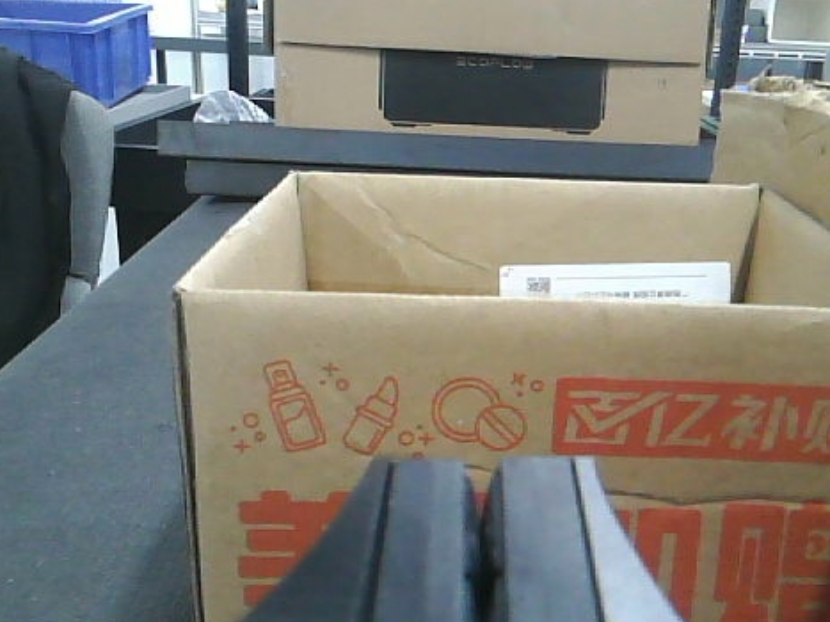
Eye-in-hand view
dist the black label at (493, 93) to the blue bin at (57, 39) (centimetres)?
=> Approx. 91 centimeters
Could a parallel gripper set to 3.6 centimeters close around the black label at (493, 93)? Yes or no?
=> No
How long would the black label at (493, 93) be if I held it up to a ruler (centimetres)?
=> Approx. 26 centimeters
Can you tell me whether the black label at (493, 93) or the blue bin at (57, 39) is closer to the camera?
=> The black label
